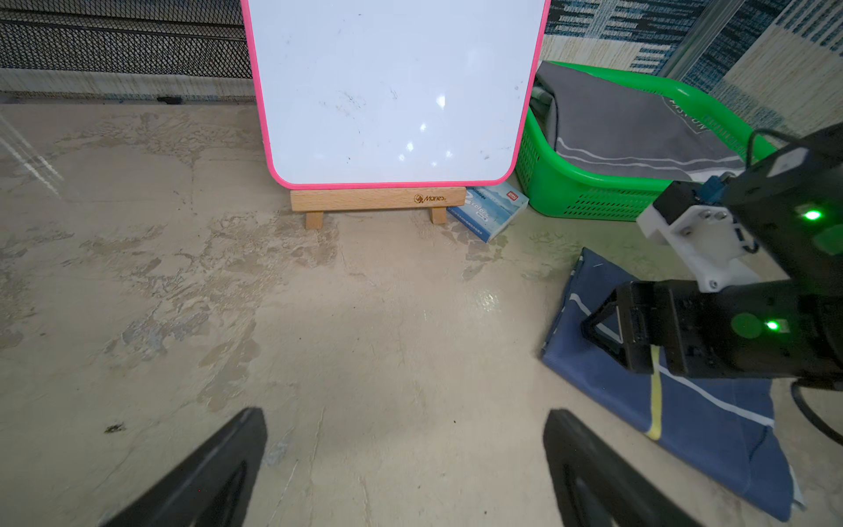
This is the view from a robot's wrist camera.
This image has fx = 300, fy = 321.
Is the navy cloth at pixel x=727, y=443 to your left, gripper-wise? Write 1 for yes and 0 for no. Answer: 0
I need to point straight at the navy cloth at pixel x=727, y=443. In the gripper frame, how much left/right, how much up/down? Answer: right: 28.9 centimeters, then down: 17.4 centimeters
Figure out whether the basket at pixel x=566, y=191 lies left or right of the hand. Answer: right
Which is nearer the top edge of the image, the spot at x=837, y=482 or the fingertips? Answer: the fingertips
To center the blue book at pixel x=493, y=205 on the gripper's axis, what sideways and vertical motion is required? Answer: right: 11.1 centimeters, then down: 3.1 centimeters
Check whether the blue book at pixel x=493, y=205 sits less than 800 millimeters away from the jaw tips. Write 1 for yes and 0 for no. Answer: 1
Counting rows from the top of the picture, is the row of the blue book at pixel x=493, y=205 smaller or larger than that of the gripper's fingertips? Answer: smaller
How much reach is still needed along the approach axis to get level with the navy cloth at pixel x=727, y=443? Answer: 10.4 centimeters
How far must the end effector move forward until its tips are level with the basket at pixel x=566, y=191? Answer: 28.7 centimeters
